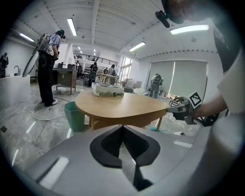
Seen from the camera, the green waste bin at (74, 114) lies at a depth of 1.4 feet.
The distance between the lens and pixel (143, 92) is 11.0 feet.
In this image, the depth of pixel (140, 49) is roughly 9.6 feet.
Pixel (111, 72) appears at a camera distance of 10.7 feet.
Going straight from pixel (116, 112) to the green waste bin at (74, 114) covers 1.5 feet.
